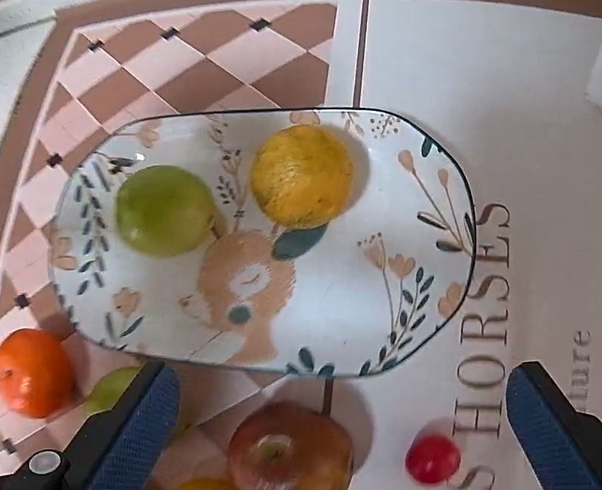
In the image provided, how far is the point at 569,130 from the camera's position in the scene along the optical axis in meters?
0.27

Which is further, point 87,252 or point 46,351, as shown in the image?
point 87,252

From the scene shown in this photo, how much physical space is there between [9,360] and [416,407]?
0.857 feet

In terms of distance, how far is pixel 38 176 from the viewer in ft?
1.15

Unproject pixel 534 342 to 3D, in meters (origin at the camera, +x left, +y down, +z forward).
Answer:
(-0.135, 0.058, 0.241)

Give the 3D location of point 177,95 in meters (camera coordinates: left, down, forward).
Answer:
(0.097, -0.115, 0.338)

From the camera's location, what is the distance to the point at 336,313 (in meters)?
0.26

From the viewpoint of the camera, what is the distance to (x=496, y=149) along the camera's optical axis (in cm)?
27.6

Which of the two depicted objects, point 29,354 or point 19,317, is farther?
point 19,317

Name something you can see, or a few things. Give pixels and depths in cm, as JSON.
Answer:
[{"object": "green apple", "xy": [165, 212], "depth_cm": 25.7}, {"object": "yellow citrus", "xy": [302, 176], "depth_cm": 23.3}, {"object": "red apple", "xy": [290, 455], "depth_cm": 20.2}, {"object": "floral plate", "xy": [420, 257], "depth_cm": 25.8}]

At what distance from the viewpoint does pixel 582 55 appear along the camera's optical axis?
280 millimetres

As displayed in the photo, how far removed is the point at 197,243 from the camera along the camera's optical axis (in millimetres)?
276

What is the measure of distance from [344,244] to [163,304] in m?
0.12

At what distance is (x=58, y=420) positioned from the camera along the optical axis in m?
0.29

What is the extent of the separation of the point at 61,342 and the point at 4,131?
225mm

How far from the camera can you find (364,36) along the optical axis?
319mm

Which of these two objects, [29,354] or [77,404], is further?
[77,404]

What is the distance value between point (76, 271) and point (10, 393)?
9.8cm
